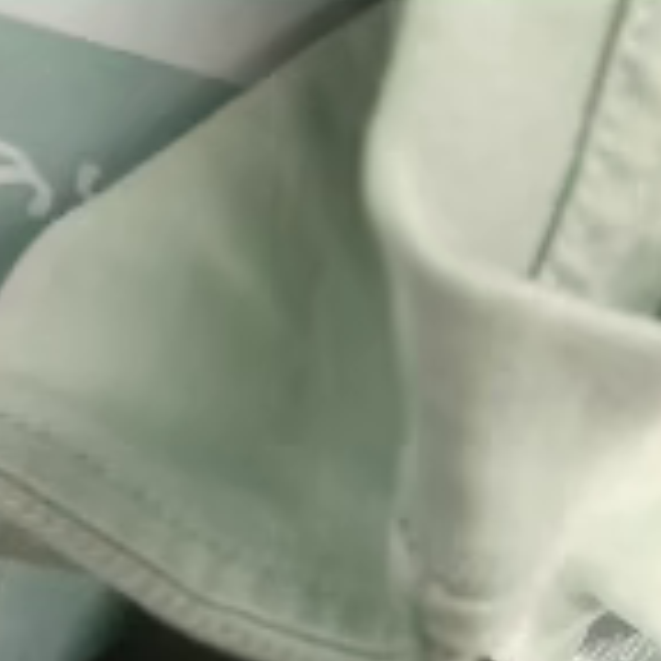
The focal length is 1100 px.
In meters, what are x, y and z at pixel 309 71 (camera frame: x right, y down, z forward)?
(-0.003, -0.039, 0.169)

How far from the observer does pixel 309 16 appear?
0.167 metres

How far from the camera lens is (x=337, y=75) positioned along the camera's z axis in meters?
0.172

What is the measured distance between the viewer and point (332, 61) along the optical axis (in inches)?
6.71

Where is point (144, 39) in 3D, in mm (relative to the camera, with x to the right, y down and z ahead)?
(-25, -39, 151)

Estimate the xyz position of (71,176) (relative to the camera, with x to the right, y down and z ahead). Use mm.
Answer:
(-36, -21, 154)

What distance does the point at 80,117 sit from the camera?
0.151 metres

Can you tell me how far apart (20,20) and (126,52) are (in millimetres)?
16

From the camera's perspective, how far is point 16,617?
188 mm

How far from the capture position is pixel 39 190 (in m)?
0.152

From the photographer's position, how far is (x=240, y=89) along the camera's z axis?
165 millimetres

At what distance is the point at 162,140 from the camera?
161mm

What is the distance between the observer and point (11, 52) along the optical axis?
0.461ft
